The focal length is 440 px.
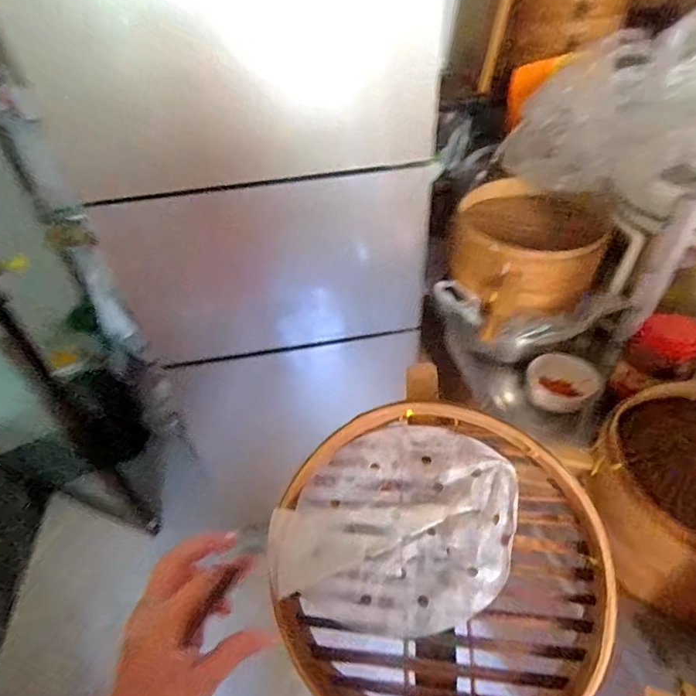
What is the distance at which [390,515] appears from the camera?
1.178 ft

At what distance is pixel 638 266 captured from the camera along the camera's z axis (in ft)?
2.422

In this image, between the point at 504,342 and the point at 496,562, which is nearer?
the point at 496,562

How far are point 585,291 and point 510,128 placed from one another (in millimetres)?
400

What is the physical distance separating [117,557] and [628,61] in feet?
4.578

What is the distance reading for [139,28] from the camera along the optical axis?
80.8 centimetres

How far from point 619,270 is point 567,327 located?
0.499ft

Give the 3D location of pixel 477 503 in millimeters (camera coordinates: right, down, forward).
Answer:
(104, 126, 350)

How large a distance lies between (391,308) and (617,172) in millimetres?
468

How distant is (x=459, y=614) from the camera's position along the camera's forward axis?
32.8cm

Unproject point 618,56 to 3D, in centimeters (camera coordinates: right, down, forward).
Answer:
(48.9, -52.4, 82.9)

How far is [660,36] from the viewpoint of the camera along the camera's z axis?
2.702 feet

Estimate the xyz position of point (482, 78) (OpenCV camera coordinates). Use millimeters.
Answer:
(293, -581, 988)

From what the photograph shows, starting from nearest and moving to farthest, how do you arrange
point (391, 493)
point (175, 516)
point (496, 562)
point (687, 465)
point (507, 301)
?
1. point (496, 562)
2. point (391, 493)
3. point (687, 465)
4. point (507, 301)
5. point (175, 516)

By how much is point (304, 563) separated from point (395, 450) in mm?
118

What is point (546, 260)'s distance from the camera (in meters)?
0.685

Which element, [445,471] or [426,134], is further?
[426,134]

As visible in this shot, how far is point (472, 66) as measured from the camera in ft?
3.528

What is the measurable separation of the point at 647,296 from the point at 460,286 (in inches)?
11.19

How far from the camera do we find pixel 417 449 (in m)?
0.377

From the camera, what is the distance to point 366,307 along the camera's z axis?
3.217 feet

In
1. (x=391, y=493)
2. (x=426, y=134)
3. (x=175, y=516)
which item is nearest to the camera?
(x=391, y=493)

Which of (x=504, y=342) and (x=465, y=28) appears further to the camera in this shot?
(x=465, y=28)
